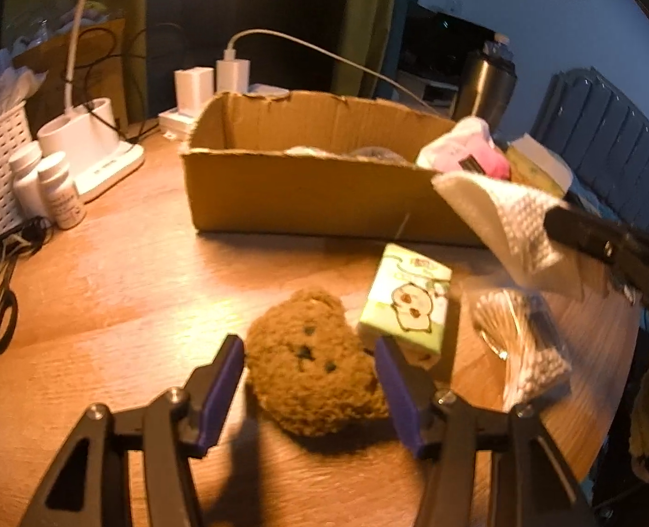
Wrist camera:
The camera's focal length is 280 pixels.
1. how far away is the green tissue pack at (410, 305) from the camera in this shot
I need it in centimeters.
14.2
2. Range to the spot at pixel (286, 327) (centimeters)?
11.7
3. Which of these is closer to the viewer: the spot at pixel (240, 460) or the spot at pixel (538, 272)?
spot at pixel (240, 460)
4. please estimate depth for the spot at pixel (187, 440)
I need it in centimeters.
5.7
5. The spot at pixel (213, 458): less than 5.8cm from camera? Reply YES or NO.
NO
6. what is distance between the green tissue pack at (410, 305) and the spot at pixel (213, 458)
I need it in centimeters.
12.3
